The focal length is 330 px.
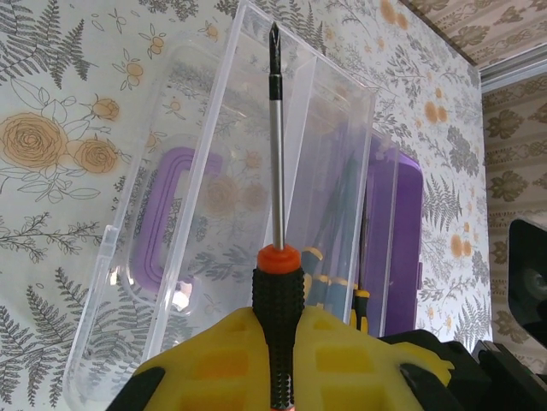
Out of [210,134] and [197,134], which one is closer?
[210,134]

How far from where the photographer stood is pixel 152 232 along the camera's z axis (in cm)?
27.5

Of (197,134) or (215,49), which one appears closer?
(197,134)

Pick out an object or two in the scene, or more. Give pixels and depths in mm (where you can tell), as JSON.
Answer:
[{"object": "purple box", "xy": [395, 240]}, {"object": "open clear lid", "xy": [214, 171]}, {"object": "purple carry handle", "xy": [162, 214], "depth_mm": 281}, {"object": "orange-and-black screwdriver", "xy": [275, 291], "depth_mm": 81}]

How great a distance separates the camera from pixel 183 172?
296mm

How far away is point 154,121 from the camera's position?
28.6 cm

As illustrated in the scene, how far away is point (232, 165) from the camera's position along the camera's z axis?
32.8 cm

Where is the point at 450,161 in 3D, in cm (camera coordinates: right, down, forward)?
(31.9, -8.2, 60.6)

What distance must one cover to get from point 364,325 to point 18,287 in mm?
260

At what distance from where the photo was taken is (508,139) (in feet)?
2.358

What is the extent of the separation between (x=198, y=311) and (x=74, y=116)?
186mm

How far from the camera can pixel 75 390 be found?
0.232m

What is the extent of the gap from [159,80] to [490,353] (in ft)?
0.984

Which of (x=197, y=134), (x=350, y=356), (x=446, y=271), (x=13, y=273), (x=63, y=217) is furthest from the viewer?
(x=446, y=271)

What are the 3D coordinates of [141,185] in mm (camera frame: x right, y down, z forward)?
(-112, -17, 274)

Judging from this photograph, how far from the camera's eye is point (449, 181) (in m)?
0.595

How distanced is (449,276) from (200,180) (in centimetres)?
52.7

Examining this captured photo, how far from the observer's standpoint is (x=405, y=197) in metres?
0.412
